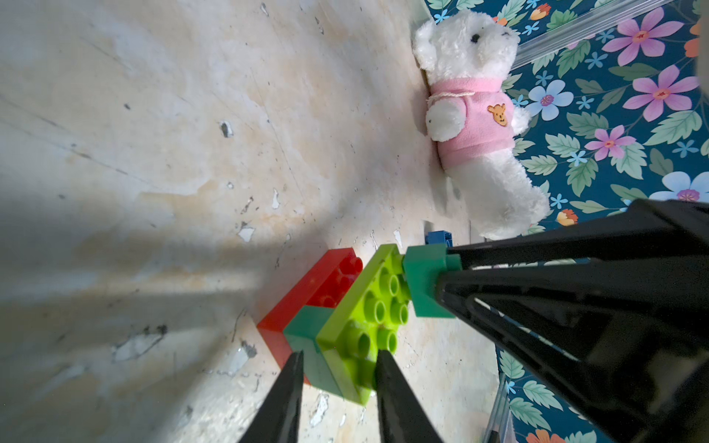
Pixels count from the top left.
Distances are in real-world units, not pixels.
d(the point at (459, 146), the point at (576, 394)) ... 32.2 cm
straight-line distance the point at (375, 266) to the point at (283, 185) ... 6.5 cm
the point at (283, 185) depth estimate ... 13.3 cm
